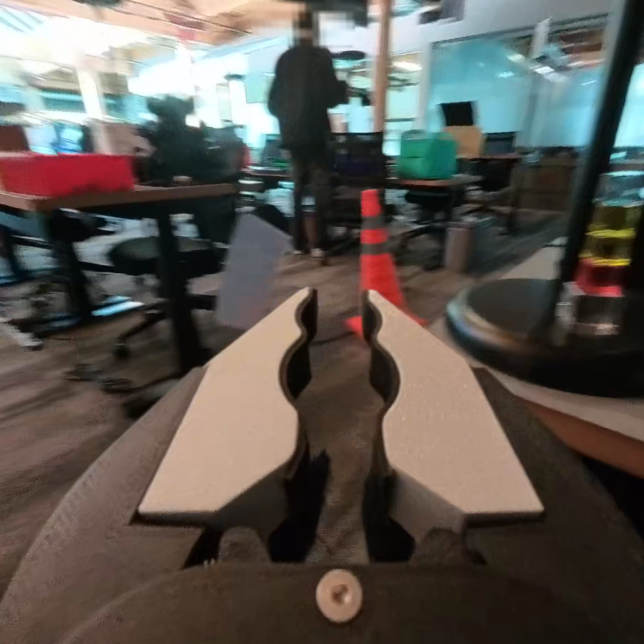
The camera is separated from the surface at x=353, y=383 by 1.61 meters.
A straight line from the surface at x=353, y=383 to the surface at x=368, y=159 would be 1.86 meters long.
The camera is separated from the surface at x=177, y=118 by 1.42 meters.
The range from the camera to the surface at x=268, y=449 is 0.07 meters.
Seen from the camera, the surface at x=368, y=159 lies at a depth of 2.79 meters.
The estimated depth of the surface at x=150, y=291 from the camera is 2.80 meters.
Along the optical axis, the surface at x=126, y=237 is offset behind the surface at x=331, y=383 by 2.69 meters.
